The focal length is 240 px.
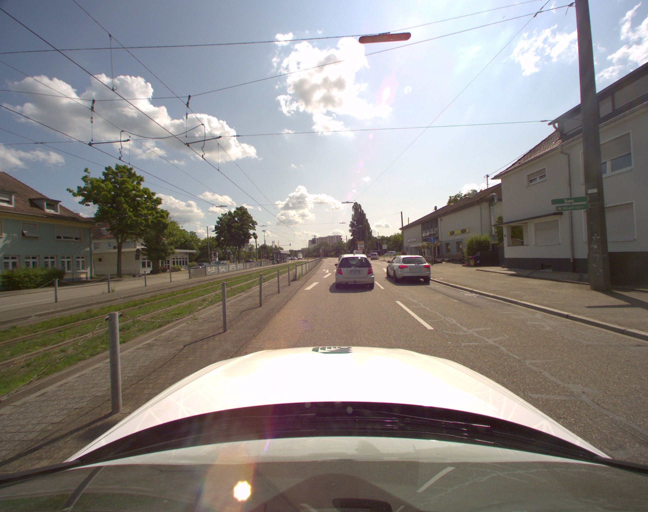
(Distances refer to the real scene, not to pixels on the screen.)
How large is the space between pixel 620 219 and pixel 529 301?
840 cm

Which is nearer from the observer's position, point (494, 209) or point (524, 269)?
point (524, 269)

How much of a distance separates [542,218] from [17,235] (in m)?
40.0

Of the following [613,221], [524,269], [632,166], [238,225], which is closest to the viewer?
[632,166]

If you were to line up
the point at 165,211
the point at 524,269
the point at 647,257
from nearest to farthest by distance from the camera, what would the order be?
the point at 647,257, the point at 524,269, the point at 165,211

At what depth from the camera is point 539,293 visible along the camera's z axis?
7882 millimetres

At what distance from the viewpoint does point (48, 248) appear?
76.0 feet

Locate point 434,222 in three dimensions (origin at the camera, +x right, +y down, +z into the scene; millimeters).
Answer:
(16852, -5106, 38728)

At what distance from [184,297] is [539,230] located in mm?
19758

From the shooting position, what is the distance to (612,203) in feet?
35.3

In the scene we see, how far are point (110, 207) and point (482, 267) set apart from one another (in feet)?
120

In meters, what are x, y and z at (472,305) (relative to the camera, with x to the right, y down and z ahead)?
(4.13, 1.45, 6.95)

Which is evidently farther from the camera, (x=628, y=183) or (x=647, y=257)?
(x=628, y=183)

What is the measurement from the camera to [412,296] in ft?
28.8

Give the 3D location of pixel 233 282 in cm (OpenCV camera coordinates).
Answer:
(-644, 185, 1649)

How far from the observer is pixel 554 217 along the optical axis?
44.8ft

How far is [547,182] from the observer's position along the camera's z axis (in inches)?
549

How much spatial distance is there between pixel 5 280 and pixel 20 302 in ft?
30.9

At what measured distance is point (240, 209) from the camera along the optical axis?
58520mm

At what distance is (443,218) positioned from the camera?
3576cm

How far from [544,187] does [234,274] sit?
80.1 ft

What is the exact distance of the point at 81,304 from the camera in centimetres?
925
